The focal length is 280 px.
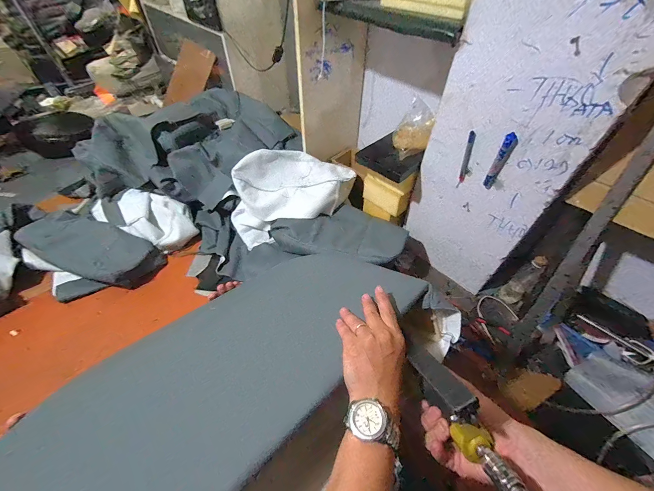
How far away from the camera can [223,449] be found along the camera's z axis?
581mm

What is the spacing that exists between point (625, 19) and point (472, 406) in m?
0.590

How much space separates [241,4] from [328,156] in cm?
62.9

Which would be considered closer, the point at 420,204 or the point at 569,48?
the point at 569,48

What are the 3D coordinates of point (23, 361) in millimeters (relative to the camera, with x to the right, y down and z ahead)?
(-814, 311, 747)

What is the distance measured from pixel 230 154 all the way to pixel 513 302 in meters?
1.064

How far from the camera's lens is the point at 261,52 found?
3.816ft

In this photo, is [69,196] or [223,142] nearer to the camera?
[223,142]

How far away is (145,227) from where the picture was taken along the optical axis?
3.163ft

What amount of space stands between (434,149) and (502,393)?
2.144 ft

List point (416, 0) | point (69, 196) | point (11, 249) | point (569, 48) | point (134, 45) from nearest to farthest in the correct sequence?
point (569, 48)
point (416, 0)
point (11, 249)
point (69, 196)
point (134, 45)

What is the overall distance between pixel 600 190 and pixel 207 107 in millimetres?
1267

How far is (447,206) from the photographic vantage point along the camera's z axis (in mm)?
810

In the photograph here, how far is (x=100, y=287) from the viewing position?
0.883m

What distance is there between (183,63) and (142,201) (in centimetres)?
71.0

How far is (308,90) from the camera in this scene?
3.014 feet

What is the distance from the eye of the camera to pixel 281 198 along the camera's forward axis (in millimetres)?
971

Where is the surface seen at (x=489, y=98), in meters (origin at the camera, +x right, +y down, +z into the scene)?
(0.346, -0.312, 0.593)

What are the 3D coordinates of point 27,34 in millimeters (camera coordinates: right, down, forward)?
(-1546, -1089, 1439)

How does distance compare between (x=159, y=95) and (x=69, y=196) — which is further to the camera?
(x=159, y=95)

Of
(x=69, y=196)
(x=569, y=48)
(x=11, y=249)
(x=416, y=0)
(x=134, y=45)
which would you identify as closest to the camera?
(x=569, y=48)

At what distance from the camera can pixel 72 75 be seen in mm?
1569

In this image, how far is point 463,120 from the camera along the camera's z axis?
2.134ft
